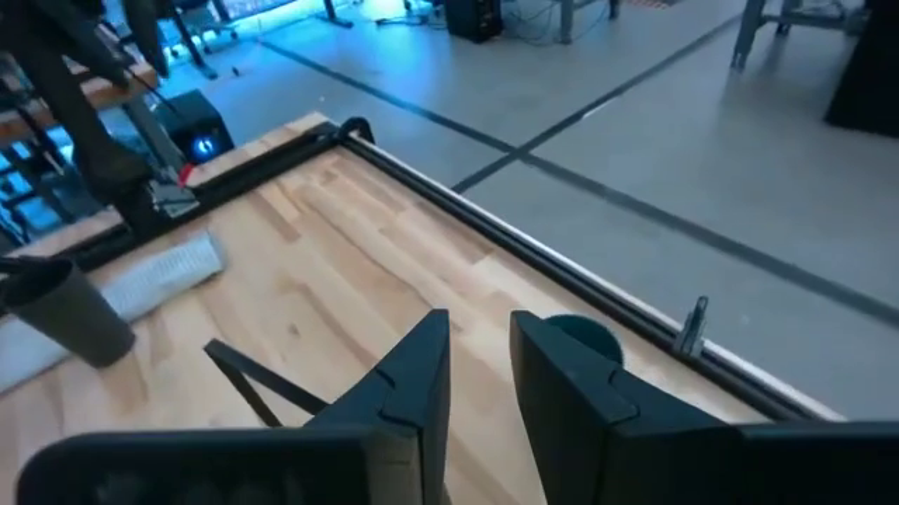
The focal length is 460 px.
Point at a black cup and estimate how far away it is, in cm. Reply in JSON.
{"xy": [51, 295], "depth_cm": 49.0}
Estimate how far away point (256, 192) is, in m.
0.830
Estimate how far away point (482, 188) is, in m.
2.161
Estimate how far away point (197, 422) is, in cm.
49.7
